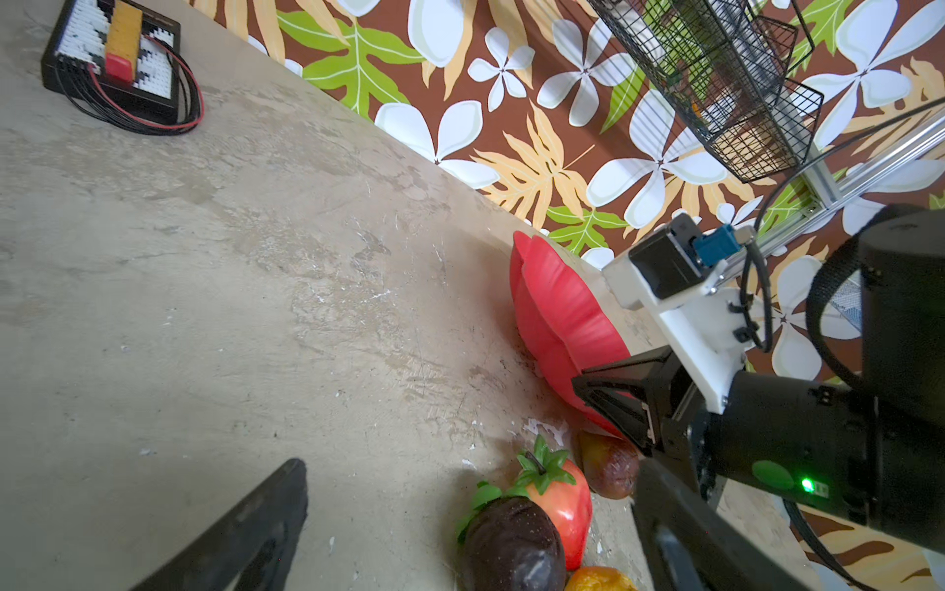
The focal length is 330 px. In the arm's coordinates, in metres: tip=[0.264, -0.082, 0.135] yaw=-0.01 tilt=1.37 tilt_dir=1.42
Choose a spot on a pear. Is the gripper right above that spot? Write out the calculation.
Pear: pixel (612, 456)
Going straight down, the gripper lands at: (312, 578)
Gap right in the picture ≈ 0.221 m
Gap up in the picture ≈ 0.095 m
Picture right, in the arm's axes = (cos(yaw), sin(yaw)) = (cos(-0.01), sin(-0.01)) = (1.000, -0.010)
Picture up, in the arm's axes = (-sin(yaw), cos(yaw)) = (0.010, 1.000)
Move = gap right · picture right + gap up · picture up = 0.221 · (1.000, -0.010) + 0.095 · (0.010, 1.000) = (0.222, 0.093) m
Target = tip + move = (0.264, -0.082) + (0.222, 0.093) = (0.486, 0.011) m
Distance to move = √(0.222² + 0.093²) = 0.241 m
Lined up (within 0.02 m)? 0.241 ≥ 0.02, so no
